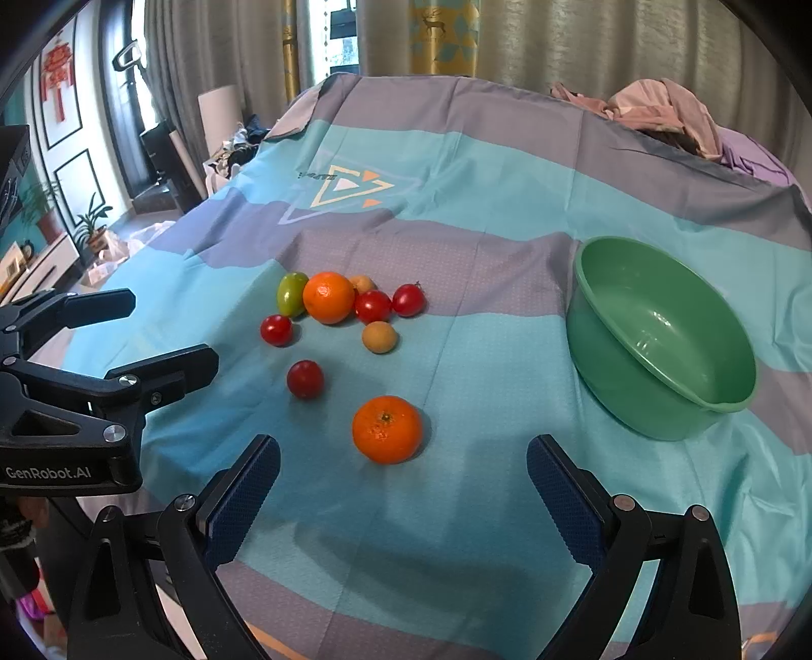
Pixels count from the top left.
[request] Is the tan round fruit at x=379, y=335 less than 1.5 cm wide from edge to edge?
[A] Yes
[B] No
[reply] B
[request] Is the dark red tomato at x=305, y=379 narrow enough for gripper fingers that max out at 1 cm?
[A] Yes
[B] No
[reply] B
[request] Across the image, toward the green bowl at x=661, y=349, which way does the green fruit at x=289, y=294 need to go? Left or right?
[A] left
[B] right
[reply] B
[request] Select right or left: which side of the green bowl at x=661, y=349 is the dark red tomato at x=305, y=379 on in the image?
[A] left
[B] right
[reply] A
[request] select one, left or right: which side of the tan round fruit at x=379, y=335 is the green bowl at x=661, y=349 on in the picture?
[A] right
[B] left
[reply] A
